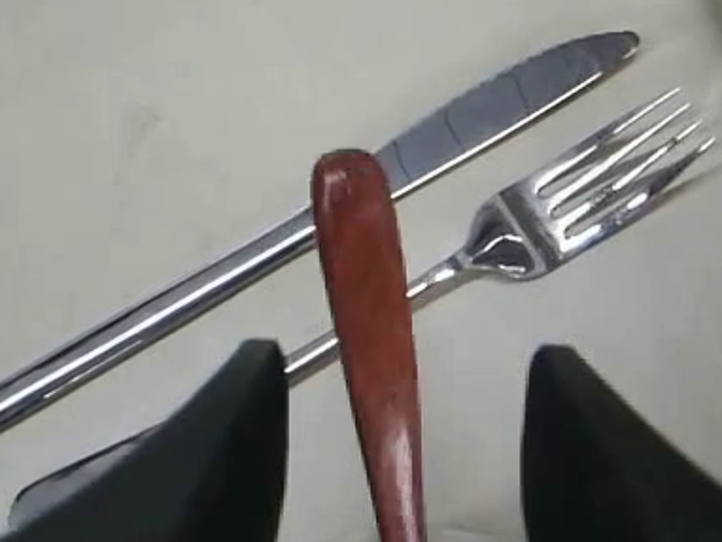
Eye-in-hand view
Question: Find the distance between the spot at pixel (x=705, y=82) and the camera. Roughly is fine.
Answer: Maybe 0.26 metres.

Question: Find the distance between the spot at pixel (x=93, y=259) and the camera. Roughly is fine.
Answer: Maybe 0.26 metres.

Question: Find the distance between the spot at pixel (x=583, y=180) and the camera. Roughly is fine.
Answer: Maybe 0.25 metres.

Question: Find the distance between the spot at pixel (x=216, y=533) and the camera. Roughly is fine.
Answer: Maybe 0.08 metres.

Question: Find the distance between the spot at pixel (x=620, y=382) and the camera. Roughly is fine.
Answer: Maybe 0.24 metres.

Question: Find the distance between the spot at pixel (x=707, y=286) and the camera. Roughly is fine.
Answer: Maybe 0.25 metres.

